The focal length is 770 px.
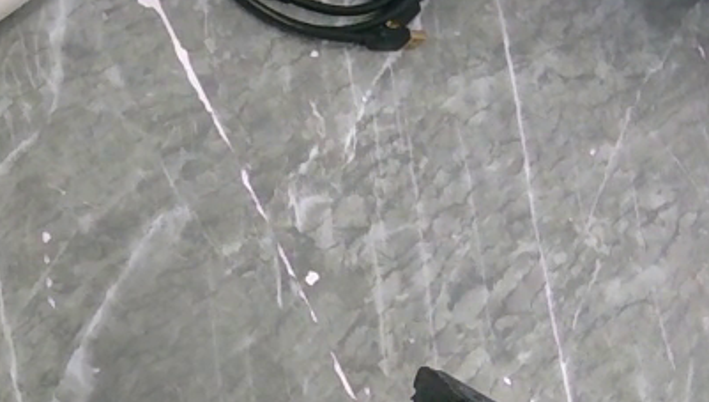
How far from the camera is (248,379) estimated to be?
1.130 ft

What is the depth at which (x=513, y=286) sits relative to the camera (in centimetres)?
42.9

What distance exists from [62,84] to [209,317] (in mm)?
129

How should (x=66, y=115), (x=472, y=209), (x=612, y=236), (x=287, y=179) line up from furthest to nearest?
(x=612, y=236)
(x=472, y=209)
(x=287, y=179)
(x=66, y=115)

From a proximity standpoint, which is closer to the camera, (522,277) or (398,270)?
(398,270)

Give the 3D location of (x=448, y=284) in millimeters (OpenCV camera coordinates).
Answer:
(47, 44, 410)

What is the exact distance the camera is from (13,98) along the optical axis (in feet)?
1.10

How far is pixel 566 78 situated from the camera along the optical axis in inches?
19.44

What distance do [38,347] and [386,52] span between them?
24.6cm

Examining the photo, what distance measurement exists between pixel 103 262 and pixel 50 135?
6.4cm

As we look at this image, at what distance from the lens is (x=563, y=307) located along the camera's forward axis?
1.439 ft

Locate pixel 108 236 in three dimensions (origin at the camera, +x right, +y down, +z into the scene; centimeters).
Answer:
(-11.2, 1.5, 33.6)

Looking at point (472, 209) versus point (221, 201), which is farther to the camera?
point (472, 209)

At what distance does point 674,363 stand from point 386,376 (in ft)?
0.61

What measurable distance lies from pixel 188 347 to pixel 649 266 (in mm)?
283

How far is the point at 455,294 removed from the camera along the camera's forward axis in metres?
0.41

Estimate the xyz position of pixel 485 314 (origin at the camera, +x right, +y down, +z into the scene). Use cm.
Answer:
(6.7, 6.0, 41.5)

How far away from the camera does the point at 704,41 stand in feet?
1.84

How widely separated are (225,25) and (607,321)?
0.868ft

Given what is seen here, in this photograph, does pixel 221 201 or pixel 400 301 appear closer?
pixel 221 201

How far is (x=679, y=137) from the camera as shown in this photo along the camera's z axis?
1.709ft

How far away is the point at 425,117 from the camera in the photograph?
0.44 meters

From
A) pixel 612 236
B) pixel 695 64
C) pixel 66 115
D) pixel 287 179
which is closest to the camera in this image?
pixel 66 115
